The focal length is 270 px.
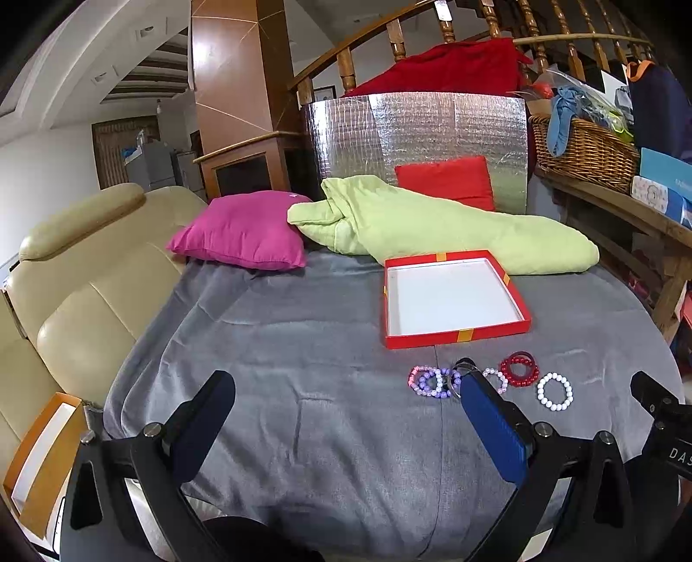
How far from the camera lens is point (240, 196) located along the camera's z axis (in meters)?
0.795

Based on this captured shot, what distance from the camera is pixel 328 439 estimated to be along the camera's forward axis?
30.6cm

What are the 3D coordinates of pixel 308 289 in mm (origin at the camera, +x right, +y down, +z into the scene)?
(-92, -16, 651)

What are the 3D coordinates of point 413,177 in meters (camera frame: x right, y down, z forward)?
(0.290, -0.507, 1.032)

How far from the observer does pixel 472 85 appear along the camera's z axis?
0.759 metres

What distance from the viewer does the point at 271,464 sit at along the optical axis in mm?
278

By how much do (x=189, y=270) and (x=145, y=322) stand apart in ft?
0.719

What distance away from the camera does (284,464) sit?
0.279 metres

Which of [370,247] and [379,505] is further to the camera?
[370,247]

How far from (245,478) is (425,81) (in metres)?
1.356

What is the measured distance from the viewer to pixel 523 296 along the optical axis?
487mm

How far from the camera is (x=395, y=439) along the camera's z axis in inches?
11.54

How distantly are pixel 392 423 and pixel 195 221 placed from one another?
0.692m

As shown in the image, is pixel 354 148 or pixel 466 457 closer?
pixel 466 457

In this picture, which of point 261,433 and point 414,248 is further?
point 414,248

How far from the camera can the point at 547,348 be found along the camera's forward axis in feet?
1.159

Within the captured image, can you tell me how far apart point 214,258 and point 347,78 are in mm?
1019

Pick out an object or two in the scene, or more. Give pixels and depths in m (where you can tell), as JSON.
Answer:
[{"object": "shallow red box", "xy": [455, 337], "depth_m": 0.413}, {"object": "beige leather seat", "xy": [86, 280]}]
